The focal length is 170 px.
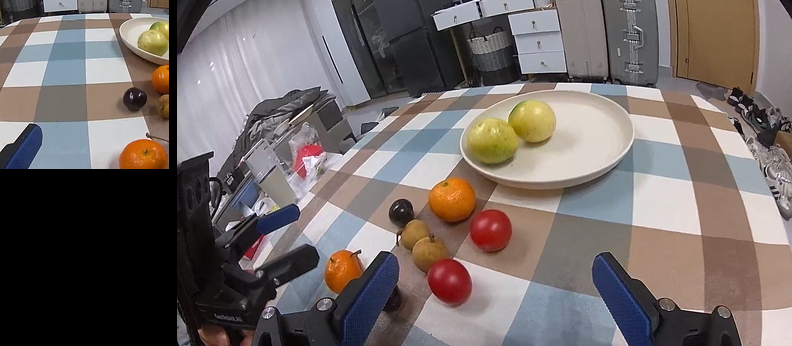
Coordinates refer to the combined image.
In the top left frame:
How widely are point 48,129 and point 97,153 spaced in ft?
0.20

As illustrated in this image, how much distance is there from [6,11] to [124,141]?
2.08m

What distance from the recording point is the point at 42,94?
0.757ft

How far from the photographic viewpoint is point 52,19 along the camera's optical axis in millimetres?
450

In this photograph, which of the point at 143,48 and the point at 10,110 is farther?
the point at 143,48

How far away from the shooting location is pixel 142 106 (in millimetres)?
193

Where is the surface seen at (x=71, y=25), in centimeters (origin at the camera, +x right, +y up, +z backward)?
(-3.4, 14.4, -40.6)

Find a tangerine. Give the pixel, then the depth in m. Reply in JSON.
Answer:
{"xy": [143, 165], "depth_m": 0.118}

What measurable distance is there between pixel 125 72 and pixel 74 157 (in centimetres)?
15.2

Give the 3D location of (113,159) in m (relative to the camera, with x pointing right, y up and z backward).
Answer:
(0.026, -0.074, -0.155)

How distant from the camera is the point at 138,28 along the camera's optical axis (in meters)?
0.35

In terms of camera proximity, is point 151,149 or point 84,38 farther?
point 84,38

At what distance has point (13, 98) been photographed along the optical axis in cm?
22.7

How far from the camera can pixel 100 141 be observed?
173mm

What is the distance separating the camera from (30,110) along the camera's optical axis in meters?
0.21

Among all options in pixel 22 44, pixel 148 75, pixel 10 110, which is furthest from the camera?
pixel 22 44

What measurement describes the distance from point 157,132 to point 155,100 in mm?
50

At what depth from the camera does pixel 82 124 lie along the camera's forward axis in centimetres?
19.1
